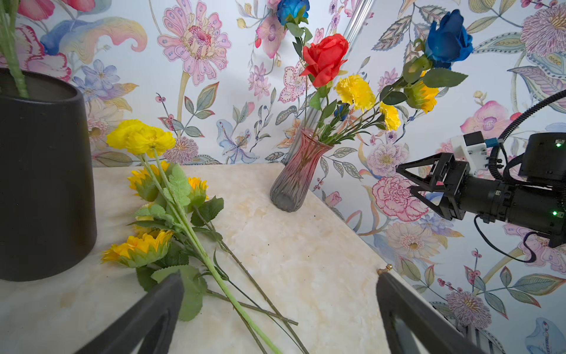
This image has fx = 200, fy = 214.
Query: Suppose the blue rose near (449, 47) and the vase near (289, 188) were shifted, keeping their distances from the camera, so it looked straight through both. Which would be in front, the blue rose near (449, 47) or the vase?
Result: the blue rose
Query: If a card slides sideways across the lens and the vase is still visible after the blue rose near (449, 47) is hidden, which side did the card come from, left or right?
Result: right
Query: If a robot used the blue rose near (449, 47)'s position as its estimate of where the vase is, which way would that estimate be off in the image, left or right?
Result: right
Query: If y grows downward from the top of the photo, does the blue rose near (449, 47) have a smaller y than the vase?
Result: yes
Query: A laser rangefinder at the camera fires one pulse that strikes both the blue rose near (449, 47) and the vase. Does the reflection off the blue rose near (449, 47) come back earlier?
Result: yes
